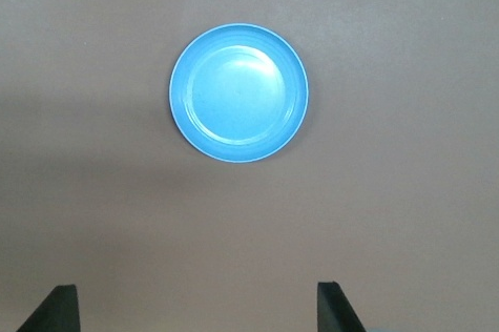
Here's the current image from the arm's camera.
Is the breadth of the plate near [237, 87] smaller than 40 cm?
Yes.
